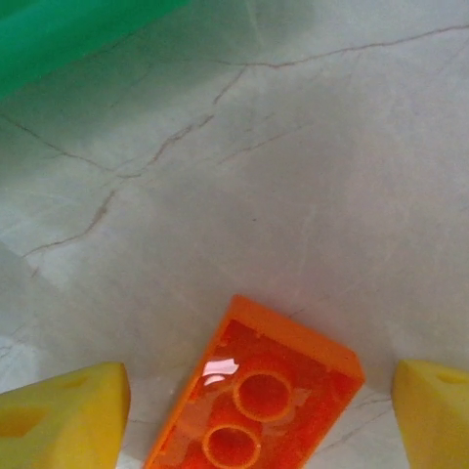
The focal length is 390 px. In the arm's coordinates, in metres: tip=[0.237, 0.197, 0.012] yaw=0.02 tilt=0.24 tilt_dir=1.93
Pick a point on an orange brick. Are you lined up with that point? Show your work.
Orange brick: pixel (248, 410)
Spot straight below the gripper: (259, 380)
Gap right in the picture: about -0.001 m
Gap up in the picture: about -0.001 m
Picture right, in the arm's axes = (cos(yaw), sin(yaw)) = (cos(0.02), sin(0.02)) = (1.000, 0.020)
Picture up, in the arm's axes = (-sin(yaw), cos(yaw)) = (-0.020, 1.000)
Move = gap right * picture right + gap up * picture up = -0.001 * (1.000, 0.020) + (-0.001) * (-0.020, 1.000) = (-0.001, -0.001) m
Target = tip + move = (0.237, 0.197) + (-0.001, -0.001) = (0.236, 0.196) m
Length of the move = sqrt((-0.001)^2 + (-0.001)^2) = 0.001 m
Lined up (within 0.02 m)? 0.001 < 0.02, so yes
